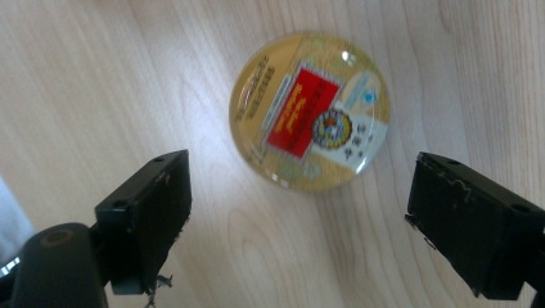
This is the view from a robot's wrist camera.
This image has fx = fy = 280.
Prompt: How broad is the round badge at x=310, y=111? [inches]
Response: I'd say 2.7in.

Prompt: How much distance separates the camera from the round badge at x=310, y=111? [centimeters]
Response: Estimated at 11.9cm.

